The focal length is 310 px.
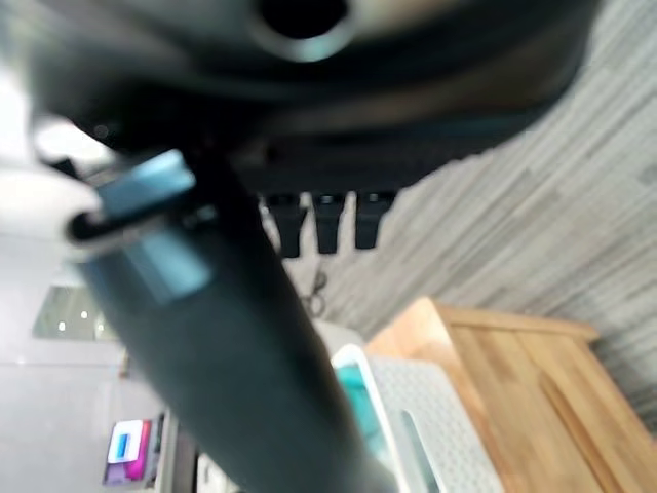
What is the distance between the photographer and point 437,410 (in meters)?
0.331

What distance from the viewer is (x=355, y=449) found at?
0.080 m

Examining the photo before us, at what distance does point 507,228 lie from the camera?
2.674ft

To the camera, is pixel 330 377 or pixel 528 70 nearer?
pixel 528 70

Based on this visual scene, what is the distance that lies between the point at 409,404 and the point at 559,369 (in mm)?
299

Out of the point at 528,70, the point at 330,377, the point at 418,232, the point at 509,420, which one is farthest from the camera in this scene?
the point at 418,232

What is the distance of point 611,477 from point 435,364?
24.0 cm

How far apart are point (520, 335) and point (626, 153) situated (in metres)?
0.452

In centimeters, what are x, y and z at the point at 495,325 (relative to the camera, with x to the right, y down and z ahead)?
(25.3, 10.3, 46.6)

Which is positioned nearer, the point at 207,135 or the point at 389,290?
the point at 207,135

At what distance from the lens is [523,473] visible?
319 millimetres

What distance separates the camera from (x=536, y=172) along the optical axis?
0.765 meters

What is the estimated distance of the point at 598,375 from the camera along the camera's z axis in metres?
0.498

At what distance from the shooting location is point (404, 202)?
49.70 inches

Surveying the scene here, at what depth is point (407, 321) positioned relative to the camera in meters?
0.467

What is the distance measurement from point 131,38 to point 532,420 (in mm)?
485

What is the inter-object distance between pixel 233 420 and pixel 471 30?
80 millimetres

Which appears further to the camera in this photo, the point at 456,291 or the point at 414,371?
the point at 456,291

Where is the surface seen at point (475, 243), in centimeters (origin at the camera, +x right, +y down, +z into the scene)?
(43.1, -3.9, 89.9)

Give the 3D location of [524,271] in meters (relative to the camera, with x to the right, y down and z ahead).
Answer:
(0.481, 0.035, 0.756)

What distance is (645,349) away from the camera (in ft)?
1.734

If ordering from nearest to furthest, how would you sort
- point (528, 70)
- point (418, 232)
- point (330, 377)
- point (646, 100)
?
point (528, 70) < point (330, 377) < point (646, 100) < point (418, 232)

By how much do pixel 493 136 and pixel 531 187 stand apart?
871 millimetres
